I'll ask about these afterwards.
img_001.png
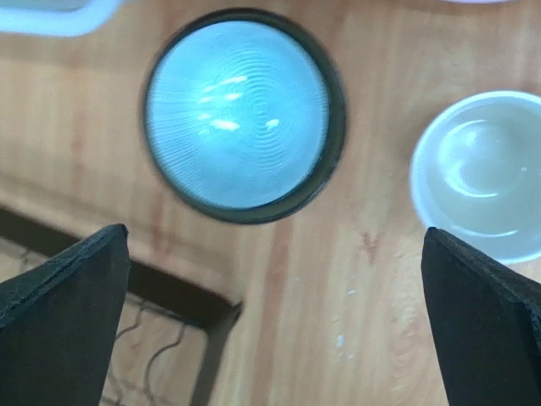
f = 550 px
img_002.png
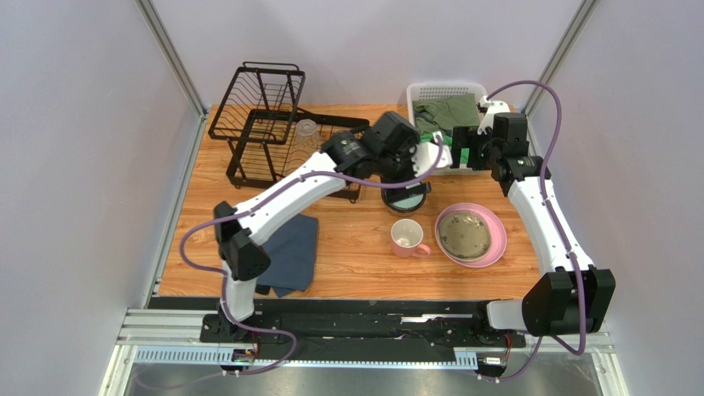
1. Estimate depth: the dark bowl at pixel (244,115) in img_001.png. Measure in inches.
14.4 in or so.
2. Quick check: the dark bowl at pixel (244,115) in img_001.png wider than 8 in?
nope
